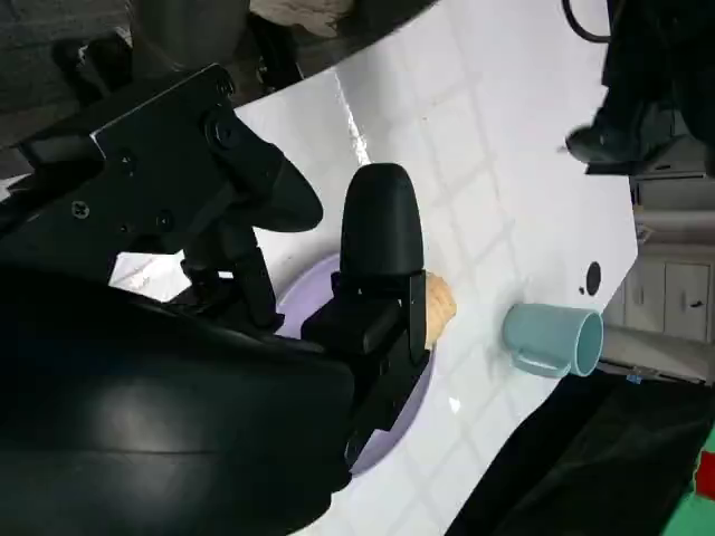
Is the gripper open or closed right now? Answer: The gripper is open, with a gap between its black fingers.
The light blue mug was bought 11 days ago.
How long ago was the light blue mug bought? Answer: 11 days ago
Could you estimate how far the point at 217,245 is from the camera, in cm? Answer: around 12.1 cm
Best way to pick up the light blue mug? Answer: Grip it by the handle or gently around its sides, without squeezing hard.
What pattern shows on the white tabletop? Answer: faint grid of square tile-like lines
